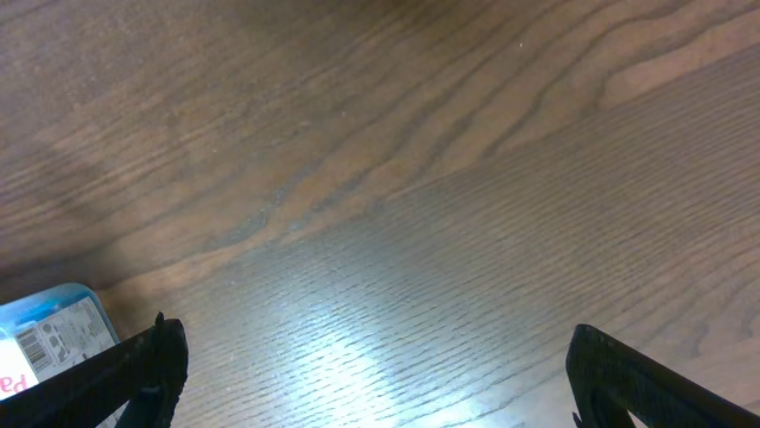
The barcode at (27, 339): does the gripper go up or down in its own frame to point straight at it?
down
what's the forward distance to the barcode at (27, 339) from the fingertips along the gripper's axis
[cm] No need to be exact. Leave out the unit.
9
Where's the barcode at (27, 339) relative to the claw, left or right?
left
